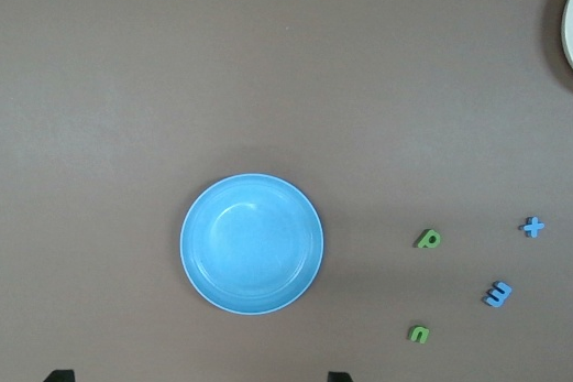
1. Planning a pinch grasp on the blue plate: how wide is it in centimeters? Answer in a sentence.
The real width of the blue plate is roughly 20.1 cm.
